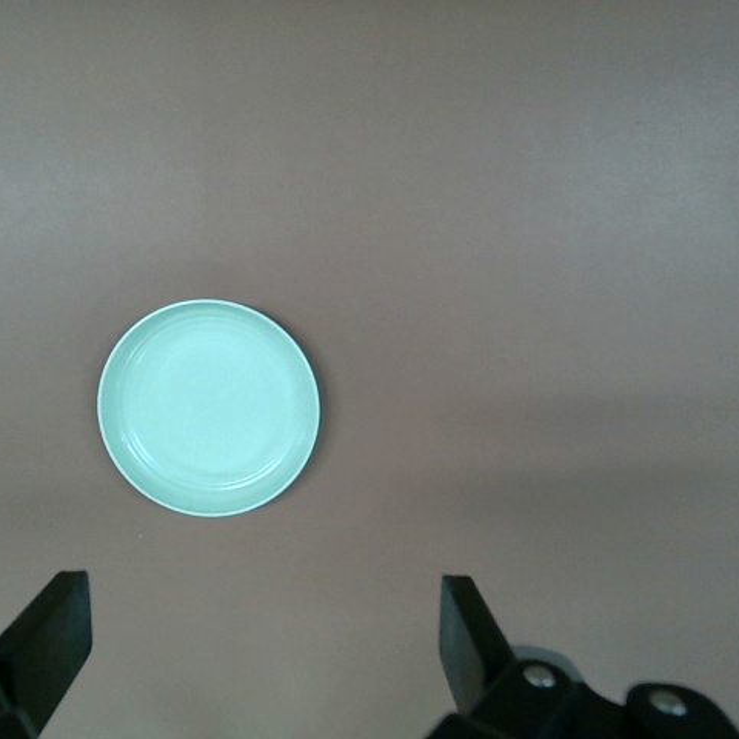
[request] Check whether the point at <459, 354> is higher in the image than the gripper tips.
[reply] Yes.
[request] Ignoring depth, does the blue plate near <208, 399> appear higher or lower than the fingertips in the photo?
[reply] The blue plate near <208, 399> is higher in the photo.
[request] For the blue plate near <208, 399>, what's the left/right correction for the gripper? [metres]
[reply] It comes to 0.079 metres left.
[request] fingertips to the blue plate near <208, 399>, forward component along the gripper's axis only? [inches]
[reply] 15.3 inches ahead.
